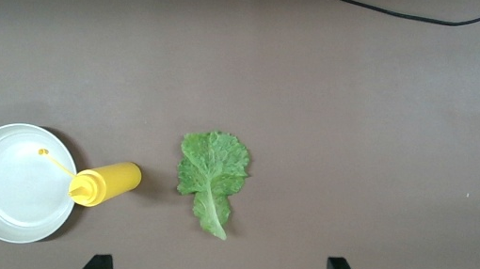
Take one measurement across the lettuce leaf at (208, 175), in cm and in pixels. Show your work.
True size ≈ 13.8 cm
Edges: (195, 214), (224, 133)
Size in the image = √((224 − 195)² + (214 − 133)²) = 86 px
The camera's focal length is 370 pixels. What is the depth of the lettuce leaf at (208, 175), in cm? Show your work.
Distance from the camera = focal length × true size ÷ size in the image = 370 × 13.8 ÷ 86 = 59.4 cm
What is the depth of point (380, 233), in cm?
57.9
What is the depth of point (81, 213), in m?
0.614
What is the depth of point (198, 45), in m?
0.600
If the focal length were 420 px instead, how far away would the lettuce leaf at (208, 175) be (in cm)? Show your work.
Distance from the camera = focal length × true size ÷ size in the image = 420 × 13.8 ÷ 86 = 67.4 cm
